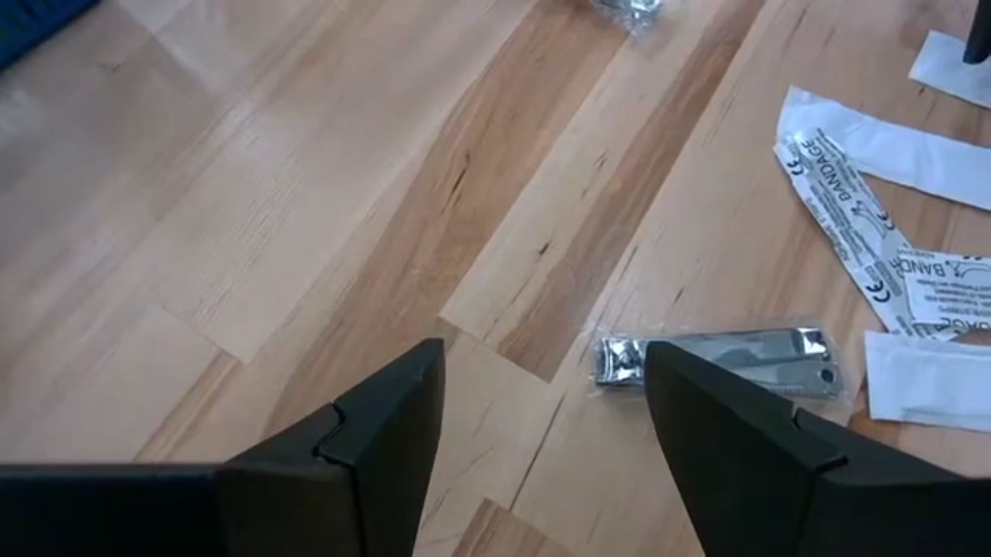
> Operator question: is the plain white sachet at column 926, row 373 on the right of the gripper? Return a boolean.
True
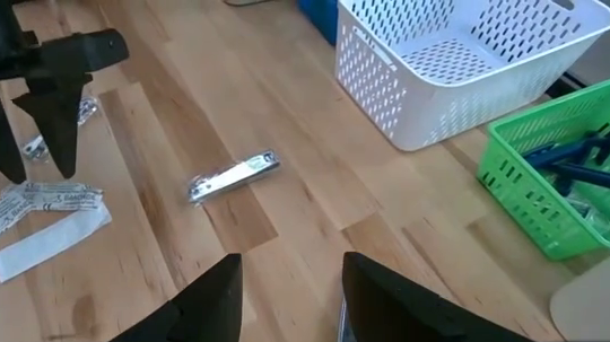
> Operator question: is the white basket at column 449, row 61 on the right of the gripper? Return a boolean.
True
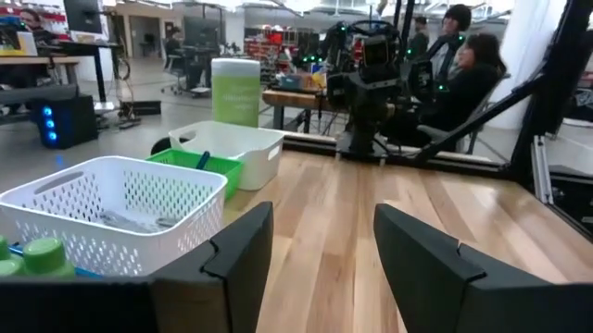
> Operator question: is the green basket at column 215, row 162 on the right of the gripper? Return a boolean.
False
